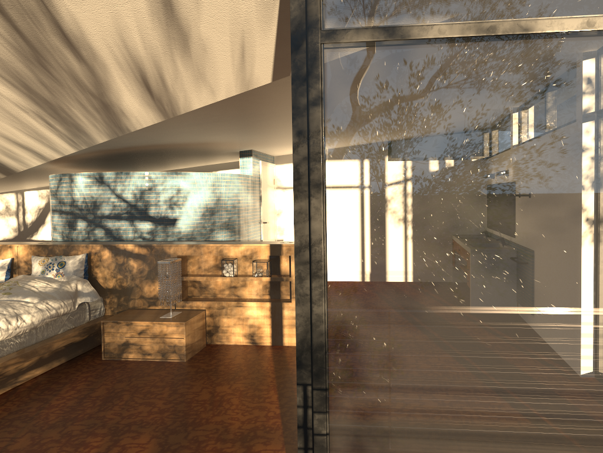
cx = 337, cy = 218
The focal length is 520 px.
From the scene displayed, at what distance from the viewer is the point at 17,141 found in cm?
535

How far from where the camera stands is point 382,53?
6.24ft

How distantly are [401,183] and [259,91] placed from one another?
2345 mm

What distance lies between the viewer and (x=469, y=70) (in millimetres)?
1869

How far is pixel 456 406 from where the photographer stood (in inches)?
75.9

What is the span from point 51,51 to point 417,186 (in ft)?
8.51

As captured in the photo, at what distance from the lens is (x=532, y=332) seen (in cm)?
188

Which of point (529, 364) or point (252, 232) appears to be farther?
point (252, 232)

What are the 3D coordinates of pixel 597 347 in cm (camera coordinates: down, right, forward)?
(46, 93, 186)

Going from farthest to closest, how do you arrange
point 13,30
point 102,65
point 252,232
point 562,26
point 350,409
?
1. point 252,232
2. point 102,65
3. point 13,30
4. point 350,409
5. point 562,26

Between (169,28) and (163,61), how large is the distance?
49cm

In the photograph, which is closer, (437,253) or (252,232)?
(437,253)

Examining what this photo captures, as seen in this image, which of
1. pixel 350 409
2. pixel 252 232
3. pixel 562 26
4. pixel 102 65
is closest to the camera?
pixel 562 26

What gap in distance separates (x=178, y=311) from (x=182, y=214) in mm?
1581

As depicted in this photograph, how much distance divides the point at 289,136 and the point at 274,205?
2322mm

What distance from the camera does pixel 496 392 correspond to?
1907 mm

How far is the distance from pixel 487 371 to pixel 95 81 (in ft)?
10.7

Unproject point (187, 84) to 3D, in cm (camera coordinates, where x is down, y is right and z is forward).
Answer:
(-97, -108, 374)

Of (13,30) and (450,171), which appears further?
(13,30)

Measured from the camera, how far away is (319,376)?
77.8 inches

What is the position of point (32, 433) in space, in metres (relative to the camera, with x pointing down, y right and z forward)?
(1.31, -1.87, 3.18)

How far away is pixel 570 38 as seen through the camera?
1823mm

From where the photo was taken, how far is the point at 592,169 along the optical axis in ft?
6.02
